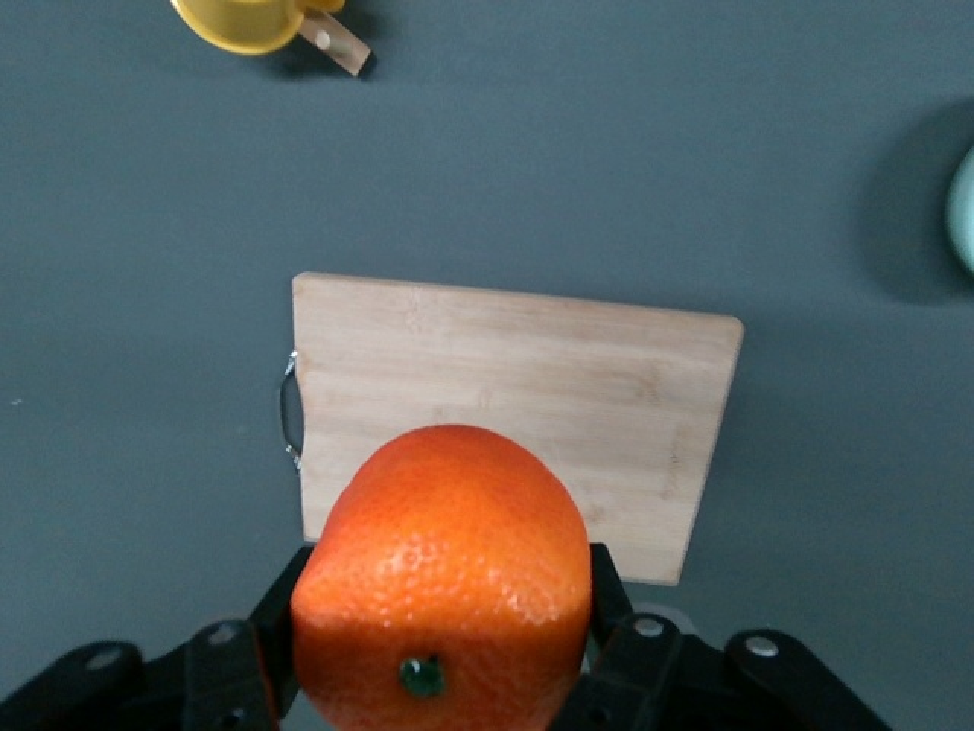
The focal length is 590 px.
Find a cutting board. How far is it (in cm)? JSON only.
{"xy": [611, 389], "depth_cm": 44.7}
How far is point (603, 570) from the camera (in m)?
0.138
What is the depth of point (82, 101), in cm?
41.2
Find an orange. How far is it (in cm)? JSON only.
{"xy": [442, 602], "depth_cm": 11.2}
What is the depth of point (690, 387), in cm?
44.2
